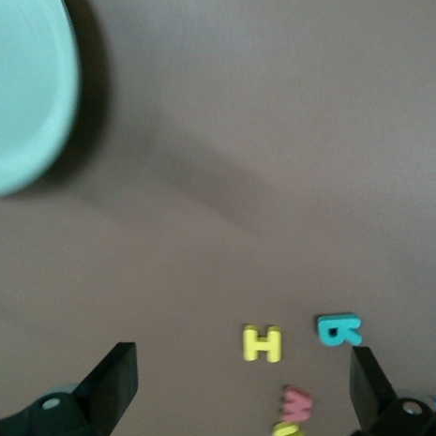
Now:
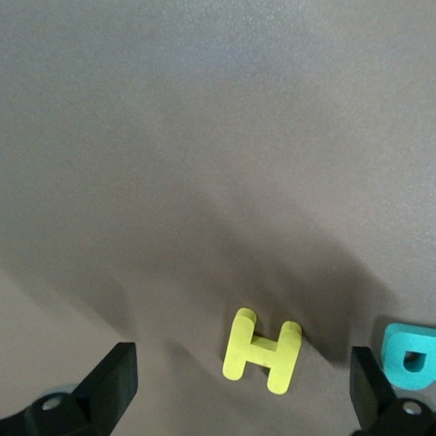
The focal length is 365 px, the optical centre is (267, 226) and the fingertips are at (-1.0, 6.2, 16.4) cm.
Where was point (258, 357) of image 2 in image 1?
[260, 346]
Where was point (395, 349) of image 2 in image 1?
[323, 328]
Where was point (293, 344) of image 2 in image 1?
[276, 337]
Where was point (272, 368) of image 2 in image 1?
[268, 350]
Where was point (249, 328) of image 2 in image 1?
[253, 334]
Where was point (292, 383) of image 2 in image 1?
[281, 356]
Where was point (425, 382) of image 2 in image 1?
[340, 341]
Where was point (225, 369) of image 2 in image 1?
[244, 356]
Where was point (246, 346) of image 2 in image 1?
[254, 343]
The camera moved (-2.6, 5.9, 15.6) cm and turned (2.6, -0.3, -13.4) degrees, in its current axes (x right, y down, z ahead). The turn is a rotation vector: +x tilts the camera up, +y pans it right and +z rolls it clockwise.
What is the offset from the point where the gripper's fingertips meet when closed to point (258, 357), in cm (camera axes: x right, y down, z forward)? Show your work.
In image 1: (260, 346)
Lens distortion: small, but the shift is too small to rely on once the turn is undone
Depth ≈ 15.5 cm
Right of the camera = (x - centre x) × depth / focal length = (258 - 267) × 15.5 / 365 = -0.4 cm
Down from the camera = (y - centre y) × depth / focal length = (357 - 226) × 15.5 / 365 = 5.6 cm
From the fingertips = (right, down, depth) - fingertips = (-0.4, 5.6, 15.5) - (-1.0, 6.2, 16.4) = (0.6, -0.6, -0.9) cm
Between the fingers? yes
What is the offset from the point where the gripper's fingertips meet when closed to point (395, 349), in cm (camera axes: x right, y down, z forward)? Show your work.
In image 1: (323, 328)
Lens distortion: small
Without the rotation = (323, 328) rotated by (-2.6, 0.3, 13.4) degrees = (298, 357)
Disparity in x = 298 - 395 = -97 px
Pixels from centre = 298 - 267 = 31 px
Depth = (focal length × move right - pixels from centre × move ahead) / disparity = (365 × (-2.6) - 31 × 15.6) / (-97) = (-949 - 483.6) / (-97) = -1432.6 / (-97) = 14.8 cm
Right of the camera = (x - centre x) × depth / focal length = (395 - 267) × 14.8 / 365 = 5.2 cm
Down from the camera = (y - centre y) × depth / focal length = (349 - 226) × 14.8 / 365 = 5.0 cm
From the fingertips = (right, down, depth) - fingertips = (5.2, 5.0, 14.8) - (-1.0, 6.2, 16.4) = (6.2, -1.2, -1.6) cm
Between the fingers? no
